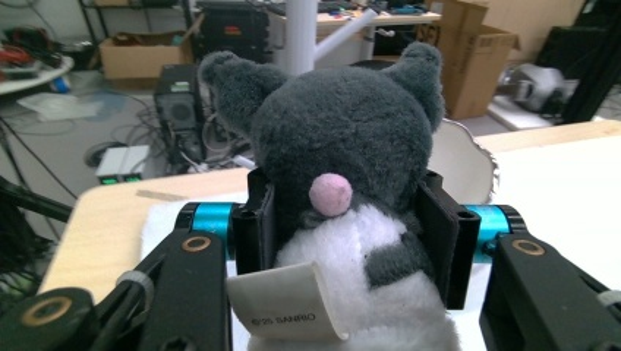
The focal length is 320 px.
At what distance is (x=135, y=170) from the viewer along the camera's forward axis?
48.99 inches

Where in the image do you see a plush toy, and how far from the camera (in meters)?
(344,168), 0.081 meters

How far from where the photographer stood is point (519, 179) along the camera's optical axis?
447 millimetres

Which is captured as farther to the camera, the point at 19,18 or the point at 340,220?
the point at 19,18

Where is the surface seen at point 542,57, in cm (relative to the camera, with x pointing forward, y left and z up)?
(290.3, -215.8, 108.2)

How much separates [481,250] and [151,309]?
0.07 m

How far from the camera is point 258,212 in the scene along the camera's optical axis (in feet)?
0.25

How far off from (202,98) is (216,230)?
1532 millimetres

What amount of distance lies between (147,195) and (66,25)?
9.588ft

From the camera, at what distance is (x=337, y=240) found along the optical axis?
0.08 metres

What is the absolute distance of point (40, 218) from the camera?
3.744 ft

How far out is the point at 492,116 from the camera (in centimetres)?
221.9

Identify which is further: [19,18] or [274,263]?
[19,18]

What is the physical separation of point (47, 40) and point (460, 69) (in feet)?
9.76

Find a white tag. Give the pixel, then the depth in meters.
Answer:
(289, 299), 0.065 meters

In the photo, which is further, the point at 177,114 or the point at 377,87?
the point at 177,114

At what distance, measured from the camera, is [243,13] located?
7.957 ft

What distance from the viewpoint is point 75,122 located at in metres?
1.85

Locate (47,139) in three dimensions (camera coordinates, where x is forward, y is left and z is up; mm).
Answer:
(1689, 1406, 188)
